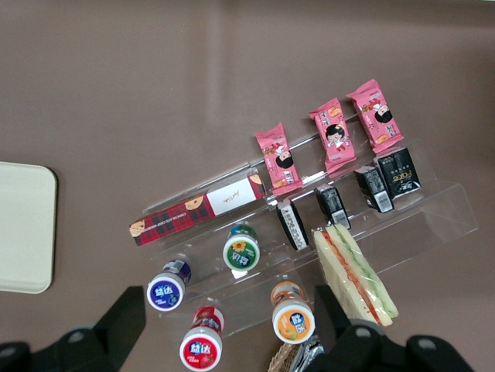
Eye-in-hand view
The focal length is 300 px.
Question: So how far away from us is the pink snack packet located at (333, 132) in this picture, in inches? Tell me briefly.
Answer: Around 20.8 inches.

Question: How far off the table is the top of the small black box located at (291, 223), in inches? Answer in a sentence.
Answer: Its top is 5.6 inches up.

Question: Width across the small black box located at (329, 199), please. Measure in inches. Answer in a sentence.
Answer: It measures about 1.3 inches.

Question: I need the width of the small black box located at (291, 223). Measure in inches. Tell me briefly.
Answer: Somewhere near 1.1 inches.

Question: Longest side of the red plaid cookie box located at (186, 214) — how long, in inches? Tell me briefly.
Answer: About 9.3 inches, I think.

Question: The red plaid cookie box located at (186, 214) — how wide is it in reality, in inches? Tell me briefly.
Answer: Approximately 1.6 inches.

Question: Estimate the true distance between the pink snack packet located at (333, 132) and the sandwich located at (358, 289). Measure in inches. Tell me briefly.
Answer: Straight line: 10.6 inches.

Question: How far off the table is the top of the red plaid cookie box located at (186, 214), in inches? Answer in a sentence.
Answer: Its top is 4.4 inches up.

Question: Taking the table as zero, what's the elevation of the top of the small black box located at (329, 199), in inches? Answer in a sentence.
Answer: Its top is 5.6 inches up.

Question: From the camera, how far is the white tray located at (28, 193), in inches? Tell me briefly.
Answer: About 23.8 inches from the camera.

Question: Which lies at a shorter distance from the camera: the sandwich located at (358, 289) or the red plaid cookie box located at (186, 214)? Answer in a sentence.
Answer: I'd say the sandwich.

